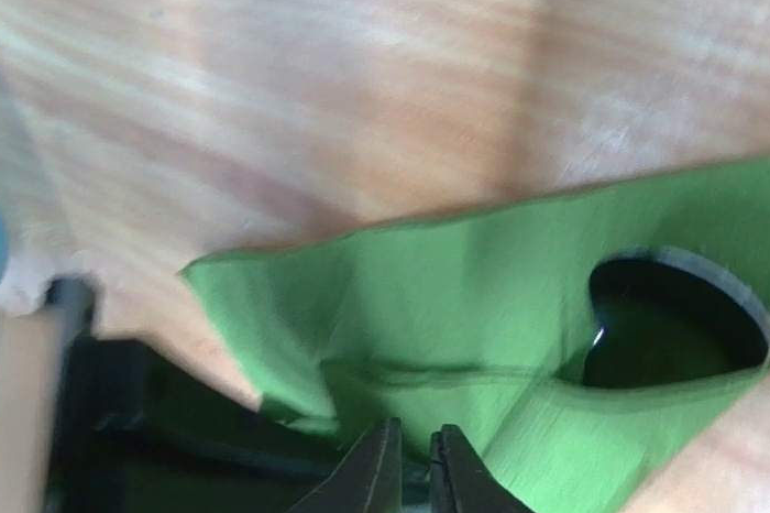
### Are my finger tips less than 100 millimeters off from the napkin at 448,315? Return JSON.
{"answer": true}

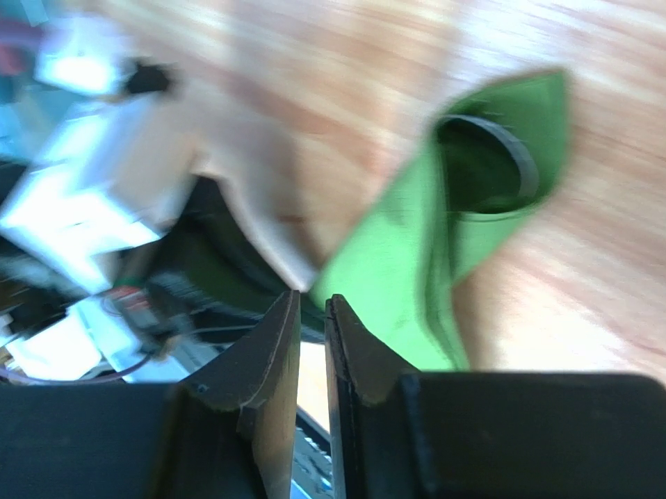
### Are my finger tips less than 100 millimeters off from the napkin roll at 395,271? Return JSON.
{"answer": true}

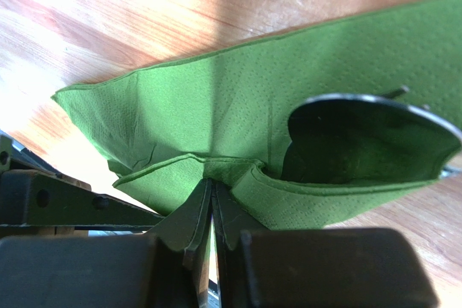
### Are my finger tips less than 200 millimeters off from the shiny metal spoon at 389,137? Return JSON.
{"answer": true}

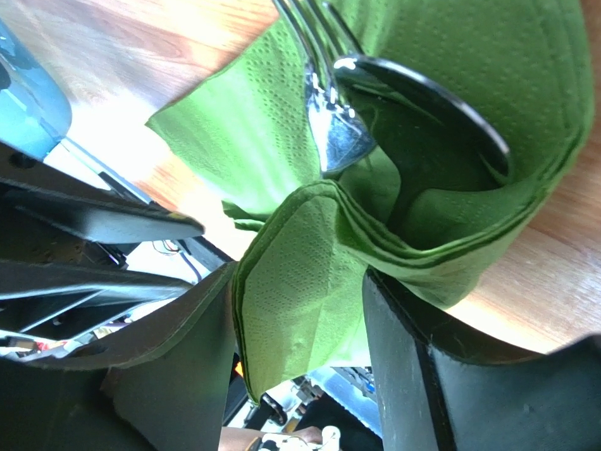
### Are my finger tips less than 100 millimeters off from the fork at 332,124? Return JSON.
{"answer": true}

